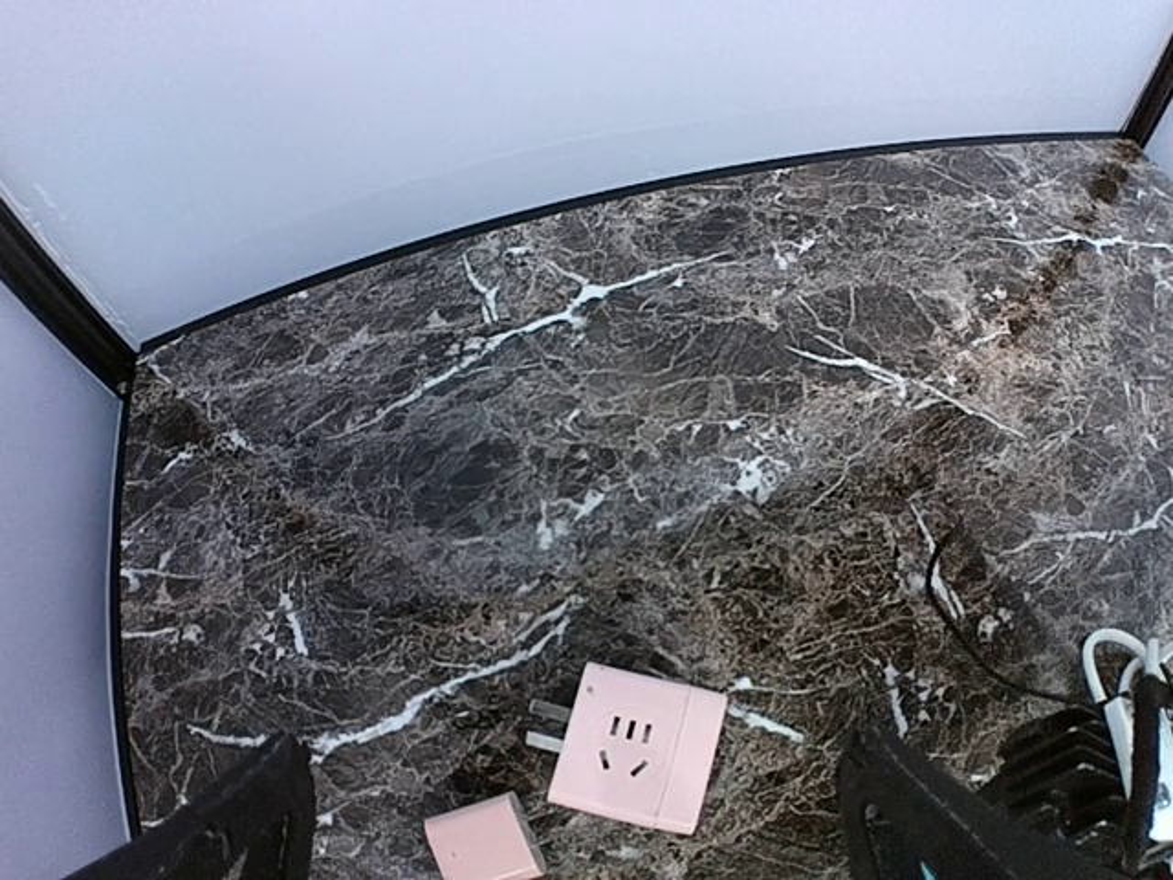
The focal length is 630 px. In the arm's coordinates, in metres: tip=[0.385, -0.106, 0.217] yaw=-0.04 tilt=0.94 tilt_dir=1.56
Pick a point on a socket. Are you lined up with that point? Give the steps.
Socket: pixel (636, 752)
Going straight down, the gripper lands at: (601, 774)
Gap right in the picture ≈ 0.014 m
Gap up in the picture ≈ 0.009 m
Picture right, in the arm's axes = (cos(yaw), sin(yaw)) = (cos(-0.04), sin(-0.04)) = (0.999, -0.040)
Picture up, in the arm's axes = (-sin(yaw), cos(yaw)) = (0.040, 0.999)
Move = gap right · picture right + gap up · picture up = 0.014 · (0.999, -0.040) + 0.009 · (0.040, 0.999) = (0.014, 0.008) m
New position = tip + move = (0.385, -0.106) + (0.014, 0.008) = (0.399, -0.098) m
Distance to move = √(0.014² + 0.008²) = 0.016 m
Lined up (within 0.02 m)? 0.016 < 0.02, so yes
